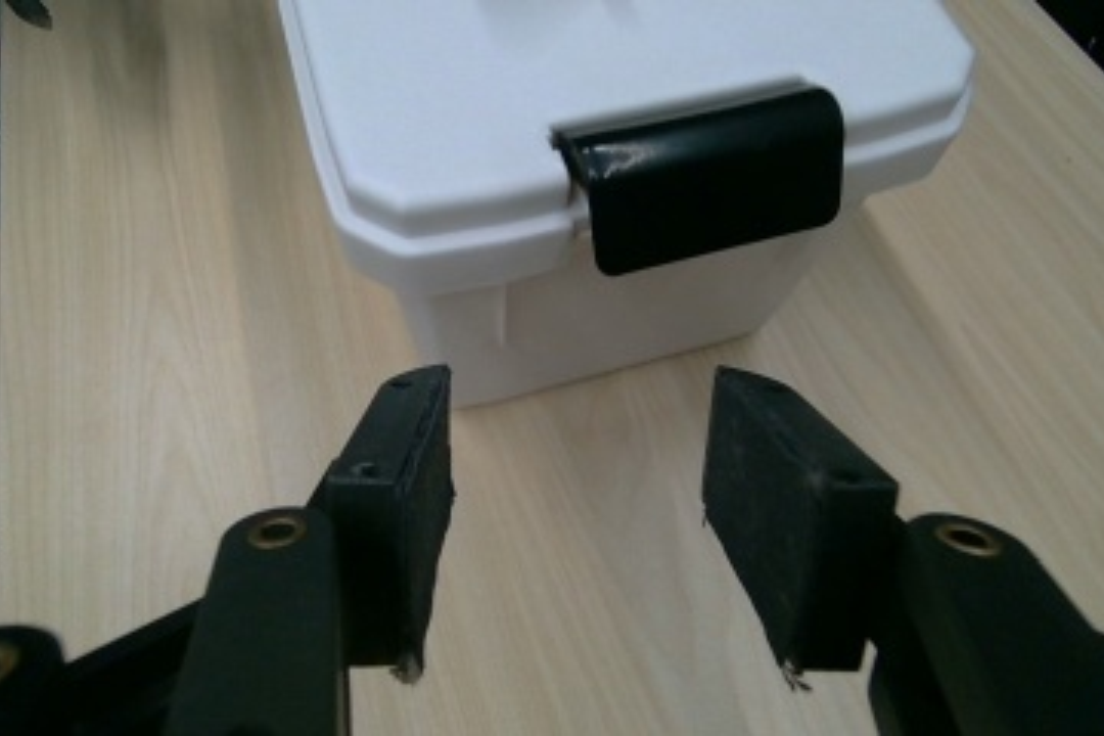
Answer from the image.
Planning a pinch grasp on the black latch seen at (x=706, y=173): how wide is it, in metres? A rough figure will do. I'd put it at 0.03 metres.
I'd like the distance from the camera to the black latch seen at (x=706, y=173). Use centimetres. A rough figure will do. The camera is 16 centimetres from the black latch seen at (x=706, y=173).
